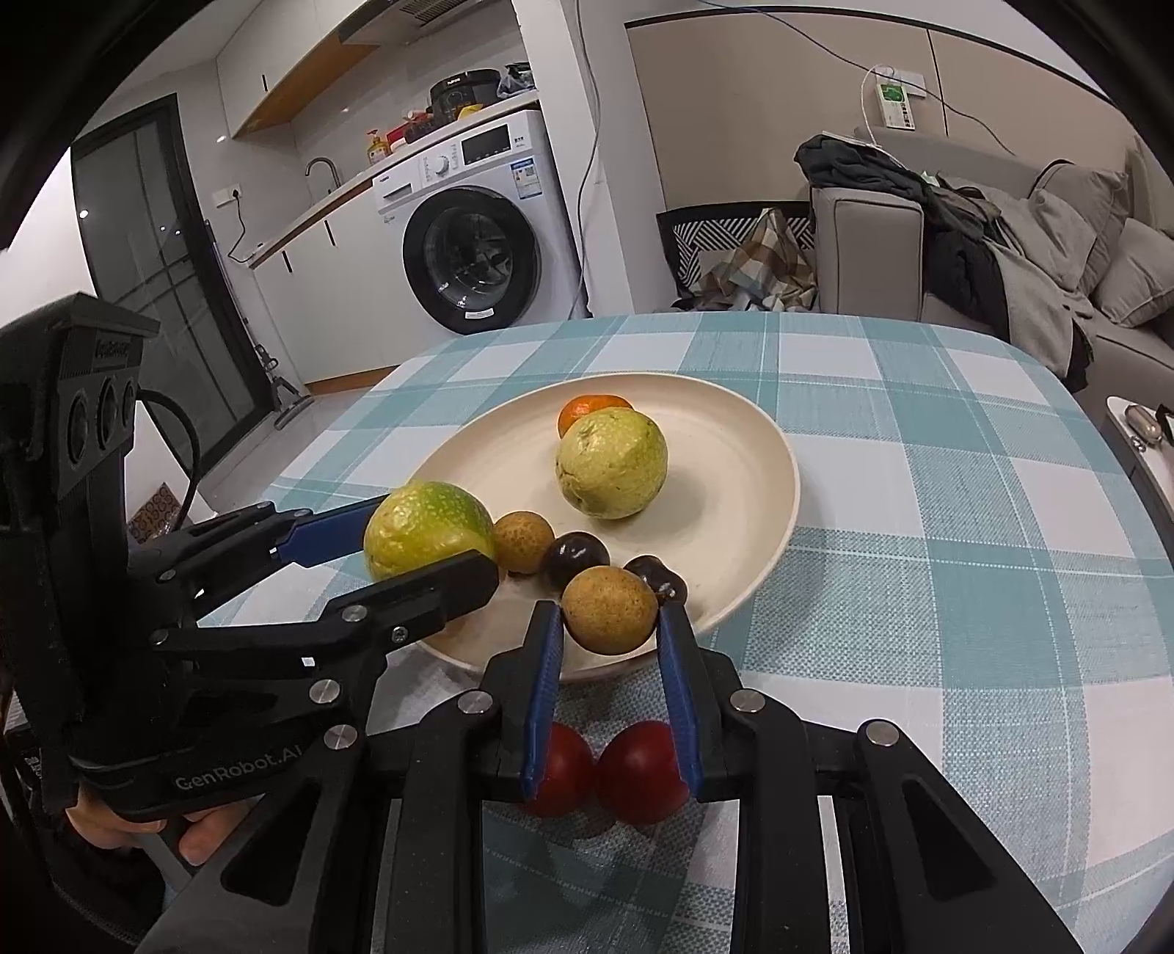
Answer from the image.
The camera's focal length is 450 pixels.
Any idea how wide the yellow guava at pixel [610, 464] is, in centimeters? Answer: 4.6
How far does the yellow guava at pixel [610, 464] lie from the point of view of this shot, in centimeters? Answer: 17.6
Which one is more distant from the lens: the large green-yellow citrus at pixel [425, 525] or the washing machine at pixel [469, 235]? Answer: washing machine
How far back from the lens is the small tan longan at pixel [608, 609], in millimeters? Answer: 114
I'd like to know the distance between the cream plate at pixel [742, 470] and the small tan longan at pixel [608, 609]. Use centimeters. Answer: 12.4
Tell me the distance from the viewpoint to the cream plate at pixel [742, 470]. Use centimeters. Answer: 21.0
